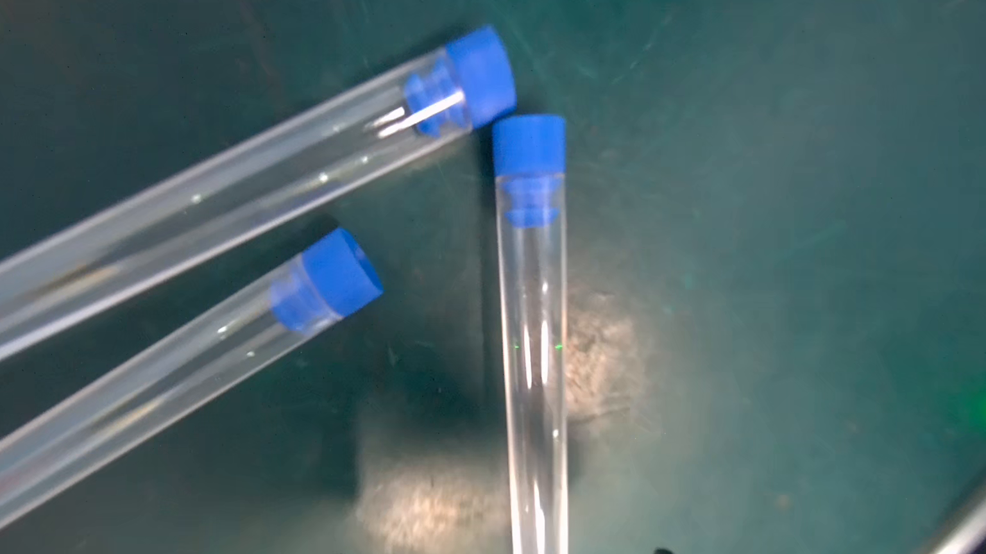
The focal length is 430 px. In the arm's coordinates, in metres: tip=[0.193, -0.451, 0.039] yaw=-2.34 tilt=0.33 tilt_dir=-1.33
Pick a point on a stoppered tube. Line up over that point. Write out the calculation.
Stoppered tube: pixel (533, 399)
Going straight down, the gripper lands at: (485, 481)
Offset right in the picture ≈ 0.013 m
Offset up in the picture ≈ 0.022 m
Picture right, in the arm's axes = (cos(yaw), sin(yaw)) = (cos(-2.34), sin(-2.34)) = (-0.696, -0.718)
Picture up, in the arm's axes = (-sin(yaw), cos(yaw)) = (0.718, -0.696)
Move = offset right × picture right + offset up × picture up = 0.013 × (-0.696, -0.718) + 0.022 × (0.718, -0.696) = (0.007, -0.025) m
Target = tip + move = (0.193, -0.451) + (0.007, -0.025) = (0.200, -0.476) m
Distance to move = √(0.007² + (-0.025)²) = 0.026 m
Lined up already (within 0.02 m)? 0.026 ≥ 0.02, so no
